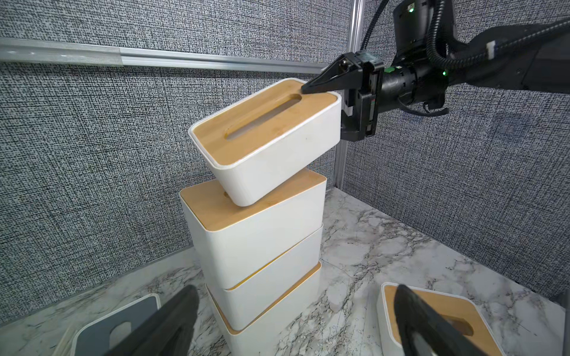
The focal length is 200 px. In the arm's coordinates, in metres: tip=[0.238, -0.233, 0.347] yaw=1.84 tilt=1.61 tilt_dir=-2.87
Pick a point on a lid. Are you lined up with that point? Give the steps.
Lid: pixel (236, 131)
Spot straight below the gripper: below the picture
Error right in the picture ~ -0.069 m
Error up in the picture ~ 0.185 m
Picture right, in the arm's axes = (cos(yaw), sin(yaw)) = (cos(1.84), sin(1.84)) = (-0.266, 0.964)
Picture up, in the arm's axes = (-sin(yaw), cos(yaw)) = (-0.964, -0.266)
Move = error right * picture right + error up * picture up = -0.069 * (-0.266, 0.964) + 0.185 * (-0.964, -0.266) = (-0.160, -0.116) m
New position = tip + move = (0.238, -0.233) + (-0.160, -0.116) = (0.078, -0.349) m
Distance to move = sqrt((-0.160)**2 + (-0.116)**2) = 0.198 m
Lined up (within 0.02 m)? 0.198 >= 0.02, so no
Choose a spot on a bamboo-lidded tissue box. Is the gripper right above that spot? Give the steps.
Bamboo-lidded tissue box: pixel (258, 141)
Spot straight below the gripper: below the picture
Error right in the picture ~ -0.036 m
Error up in the picture ~ 0.146 m
Picture right, in the arm's axes = (cos(yaw), sin(yaw)) = (cos(1.84), sin(1.84)) = (-0.266, 0.964)
Picture up, in the arm's axes = (-sin(yaw), cos(yaw)) = (-0.964, -0.266)
Move = error right * picture right + error up * picture up = -0.036 * (-0.266, 0.964) + 0.146 * (-0.964, -0.266) = (-0.131, -0.074) m
New position = tip + move = (0.238, -0.233) + (-0.131, -0.074) = (0.107, -0.307) m
Distance to move = sqrt((-0.131)**2 + (-0.074)**2) = 0.150 m
Lined up (within 0.02 m)? 0.150 >= 0.02, so no
